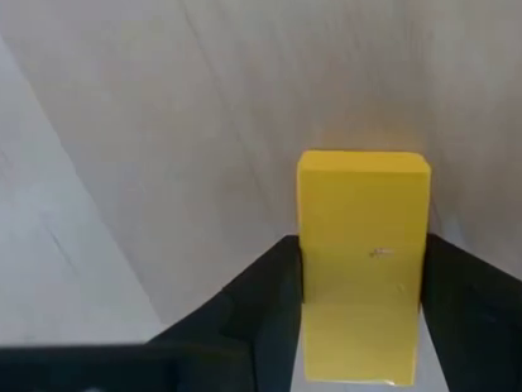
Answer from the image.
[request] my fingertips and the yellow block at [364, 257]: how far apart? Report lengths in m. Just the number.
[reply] 0.014
